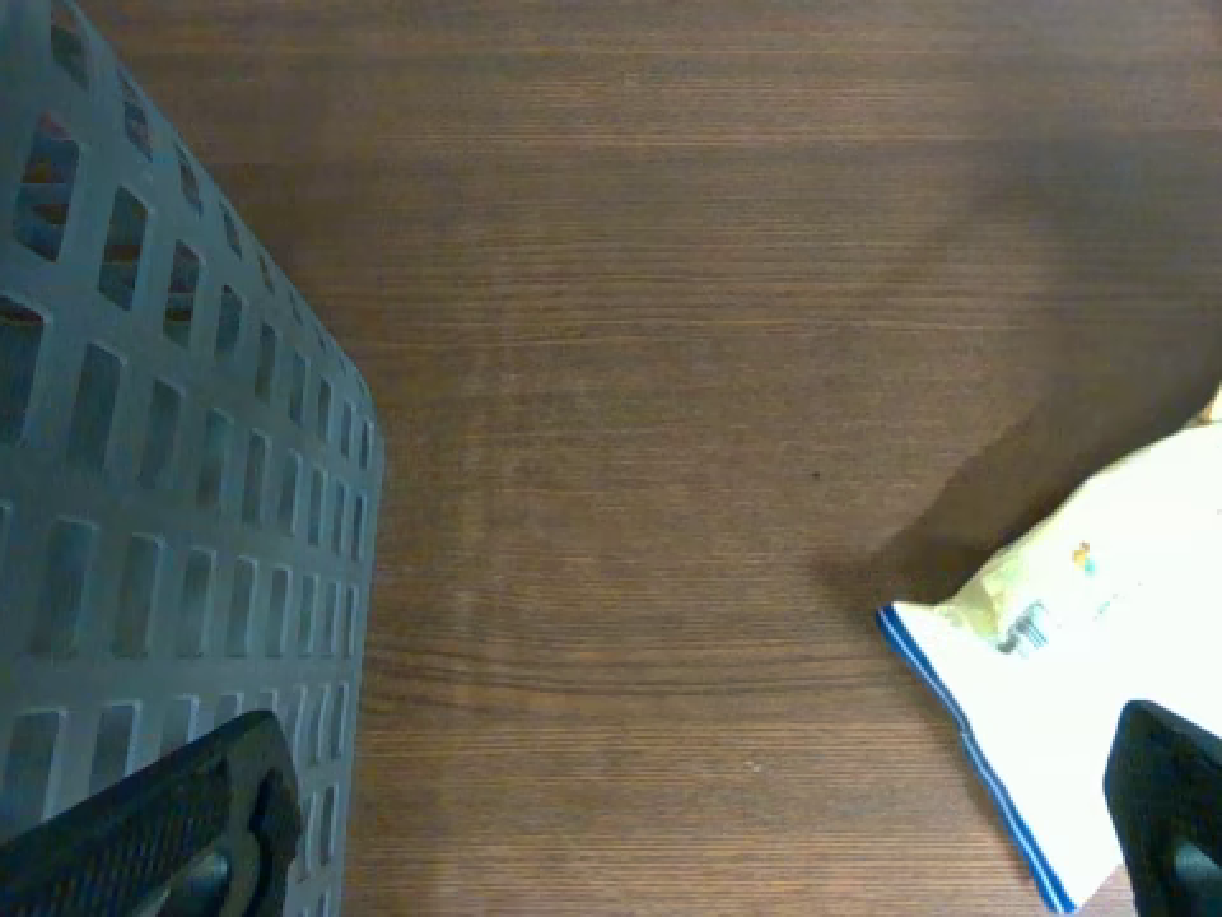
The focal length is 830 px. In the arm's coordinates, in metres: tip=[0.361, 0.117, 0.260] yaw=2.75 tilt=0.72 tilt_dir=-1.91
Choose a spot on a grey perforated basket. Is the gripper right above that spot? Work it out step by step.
Grey perforated basket: at (138, 462)
Spot straight below the gripper: (731, 702)
Error right in the image ≈ -0.131 m
Error up in the image ≈ 0.054 m
Image right, in the arm's axes = (cos(yaw), sin(yaw)) = (cos(2.75), sin(2.75)) = (-0.924, 0.382)
Image up, in the arm's axes = (-sin(yaw), cos(yaw)) = (-0.382, -0.924)
Move = error right · image right + error up · image up = -0.131 · (-0.924, 0.382) + 0.054 · (-0.382, -0.924) = (0.100, -0.100) m
New position = tip + move = (0.361, 0.117) + (0.100, -0.100) = (0.461, 0.017) m
Length of the move = √(0.100² + (-0.100)²) = 0.141 m
Lined up (within 0.02 m)? 0.141 ≥ 0.02, so no
